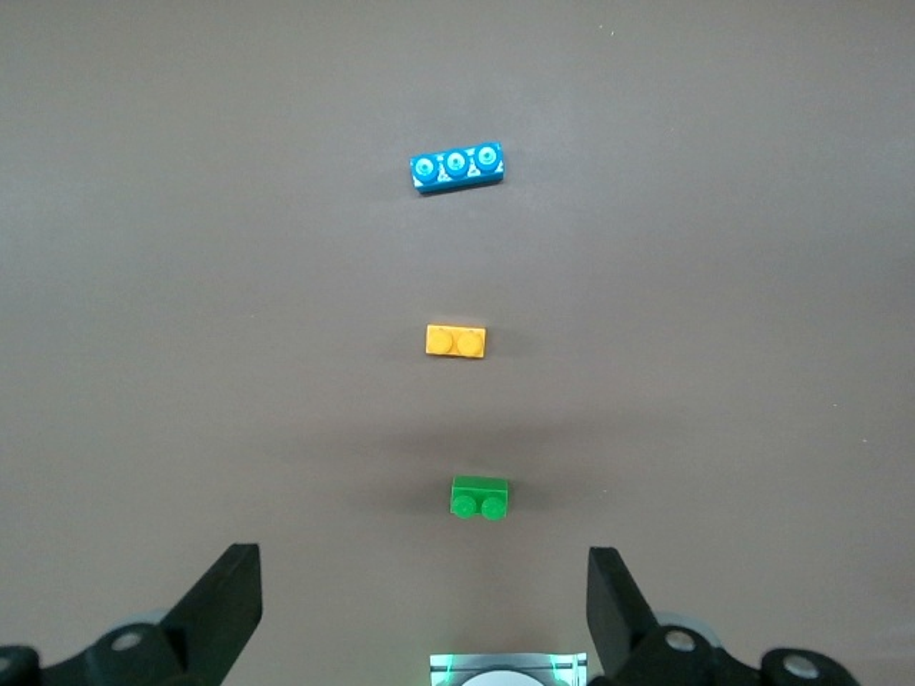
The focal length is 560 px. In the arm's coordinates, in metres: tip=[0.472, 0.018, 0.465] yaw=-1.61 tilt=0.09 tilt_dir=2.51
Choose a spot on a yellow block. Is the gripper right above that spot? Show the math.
Yellow block: at (459, 342)
Where the gripper would land: (473, 340)
Error right in the picture ≈ -0.015 m
Error up in the picture ≈ -0.002 m
Picture right, in the arm's axes = (cos(yaw), sin(yaw)) = (cos(-1.61), sin(-1.61)) = (-0.039, -0.999)
Picture up, in the arm's axes = (-sin(yaw), cos(yaw)) = (0.999, -0.039)
Move = error right × picture right + error up × picture up = -0.015 × (-0.039, -0.999) + (-0.002) × (0.999, -0.039) = (-0.001, 0.015) m
New position = tip + move = (0.472, 0.018) + (-0.001, 0.015) = (0.471, 0.033) m
Length of the move = √((-0.001)² + 0.015²) = 0.015 m
Lined up (within 0.02 m)? 0.015 < 0.02, so yes
